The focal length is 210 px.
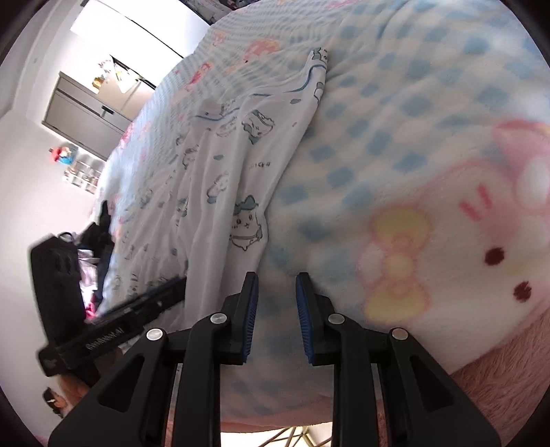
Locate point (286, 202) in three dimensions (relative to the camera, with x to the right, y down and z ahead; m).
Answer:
(0.007, -0.013, 0.134)

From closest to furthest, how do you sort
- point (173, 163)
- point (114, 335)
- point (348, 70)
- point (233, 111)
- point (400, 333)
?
point (400, 333) < point (114, 335) < point (348, 70) < point (233, 111) < point (173, 163)

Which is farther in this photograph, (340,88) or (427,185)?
(340,88)

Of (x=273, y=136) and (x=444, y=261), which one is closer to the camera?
(x=444, y=261)

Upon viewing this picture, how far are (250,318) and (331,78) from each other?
7.62 inches

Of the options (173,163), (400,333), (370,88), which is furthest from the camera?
(173,163)

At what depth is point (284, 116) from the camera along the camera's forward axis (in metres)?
0.182

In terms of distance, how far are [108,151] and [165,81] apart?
238.5 centimetres

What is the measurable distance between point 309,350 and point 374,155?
0.330 feet

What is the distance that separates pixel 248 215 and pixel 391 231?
94 millimetres

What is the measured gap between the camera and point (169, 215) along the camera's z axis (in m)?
0.241

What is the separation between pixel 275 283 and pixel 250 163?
0.322ft

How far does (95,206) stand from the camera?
1.083 metres

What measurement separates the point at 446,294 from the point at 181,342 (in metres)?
0.106

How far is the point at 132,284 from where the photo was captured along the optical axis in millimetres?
244

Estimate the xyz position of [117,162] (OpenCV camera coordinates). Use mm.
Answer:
(-926, -362, 960)

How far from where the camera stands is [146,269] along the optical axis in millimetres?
225

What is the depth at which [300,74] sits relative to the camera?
20.6cm

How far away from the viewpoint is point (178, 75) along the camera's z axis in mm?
732

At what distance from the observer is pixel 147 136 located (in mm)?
650

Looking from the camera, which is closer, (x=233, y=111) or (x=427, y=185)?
(x=427, y=185)

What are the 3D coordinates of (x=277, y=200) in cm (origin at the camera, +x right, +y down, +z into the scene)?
(0.1, -1.5, 13.8)

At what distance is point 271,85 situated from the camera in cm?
24.2
